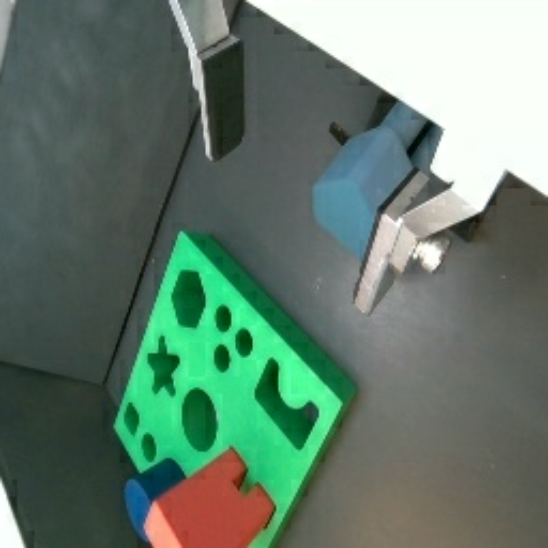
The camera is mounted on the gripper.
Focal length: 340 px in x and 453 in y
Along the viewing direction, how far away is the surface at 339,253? Approximately 13.5 in.
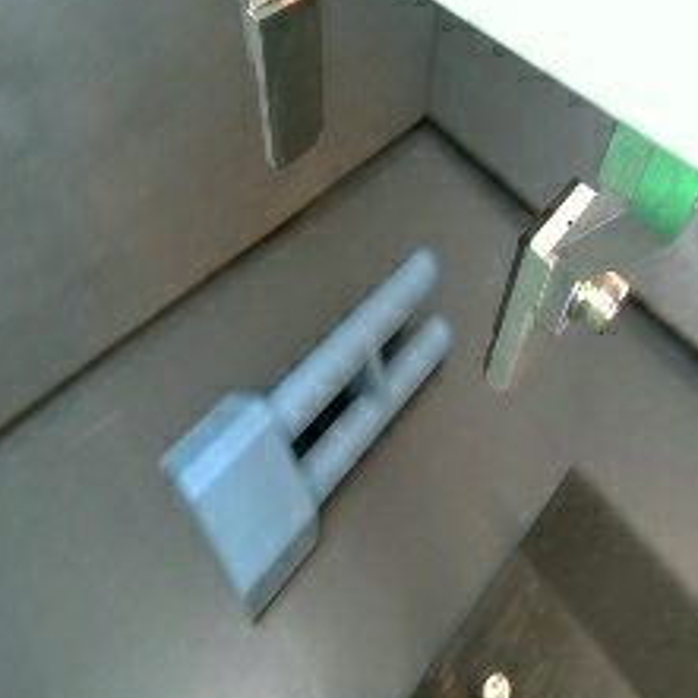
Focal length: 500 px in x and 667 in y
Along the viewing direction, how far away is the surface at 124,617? Approximately 8.9 in.
